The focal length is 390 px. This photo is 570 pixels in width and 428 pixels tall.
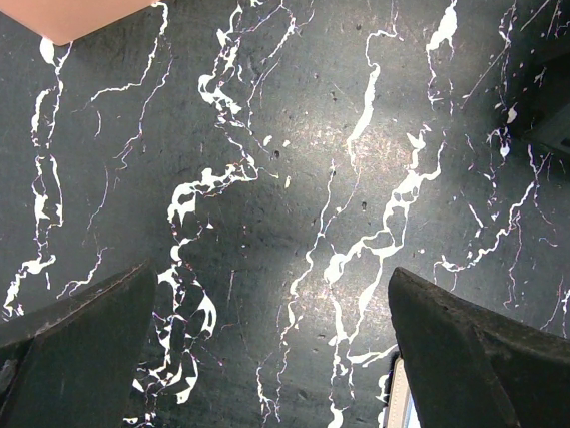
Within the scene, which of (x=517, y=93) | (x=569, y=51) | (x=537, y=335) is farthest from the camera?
(x=517, y=93)

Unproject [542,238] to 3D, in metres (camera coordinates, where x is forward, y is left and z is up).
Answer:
(0.258, -0.169, -0.016)

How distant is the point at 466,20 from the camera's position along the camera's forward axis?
245mm

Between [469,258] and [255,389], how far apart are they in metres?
0.167

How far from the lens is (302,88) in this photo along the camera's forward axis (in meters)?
0.245

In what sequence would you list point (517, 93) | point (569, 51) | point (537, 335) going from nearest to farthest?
point (537, 335) < point (569, 51) < point (517, 93)

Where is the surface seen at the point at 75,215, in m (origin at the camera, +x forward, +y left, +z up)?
(0.247, 0.134, -0.001)

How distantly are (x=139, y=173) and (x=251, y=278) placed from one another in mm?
97

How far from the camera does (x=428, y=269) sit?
25.8 cm

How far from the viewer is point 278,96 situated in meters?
0.245

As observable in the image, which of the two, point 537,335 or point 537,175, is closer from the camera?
point 537,335

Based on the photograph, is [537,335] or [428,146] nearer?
[537,335]

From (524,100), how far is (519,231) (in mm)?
83

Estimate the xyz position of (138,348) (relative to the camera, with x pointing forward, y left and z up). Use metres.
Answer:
(0.131, 0.050, -0.046)

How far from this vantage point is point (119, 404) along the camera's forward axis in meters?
0.114

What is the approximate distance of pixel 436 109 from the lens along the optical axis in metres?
0.249

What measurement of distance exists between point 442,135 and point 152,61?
186mm

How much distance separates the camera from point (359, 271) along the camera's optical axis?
25.6 cm

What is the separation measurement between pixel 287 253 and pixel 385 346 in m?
0.092

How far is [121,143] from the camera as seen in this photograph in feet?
0.801

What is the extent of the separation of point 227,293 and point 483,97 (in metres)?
0.204

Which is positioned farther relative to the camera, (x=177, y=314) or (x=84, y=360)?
(x=177, y=314)

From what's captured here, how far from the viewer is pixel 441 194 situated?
254mm
